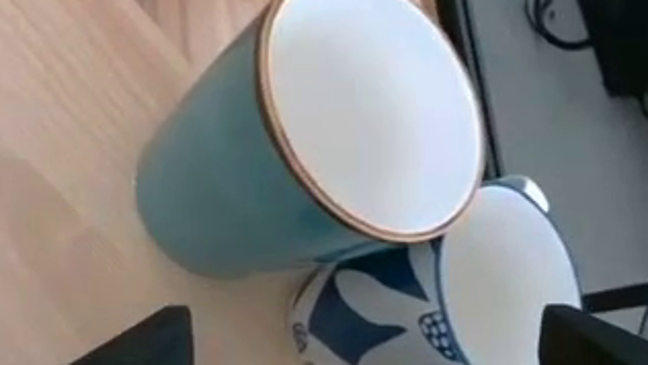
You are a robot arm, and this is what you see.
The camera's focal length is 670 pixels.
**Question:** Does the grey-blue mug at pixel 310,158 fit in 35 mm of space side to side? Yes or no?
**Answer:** no

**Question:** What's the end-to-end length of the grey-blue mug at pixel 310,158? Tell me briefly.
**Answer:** Estimated 138 mm.

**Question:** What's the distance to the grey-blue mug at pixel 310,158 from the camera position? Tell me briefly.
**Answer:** About 197 mm from the camera.

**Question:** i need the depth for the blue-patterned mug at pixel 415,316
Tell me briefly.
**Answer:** It's roughly 241 mm from the lens.

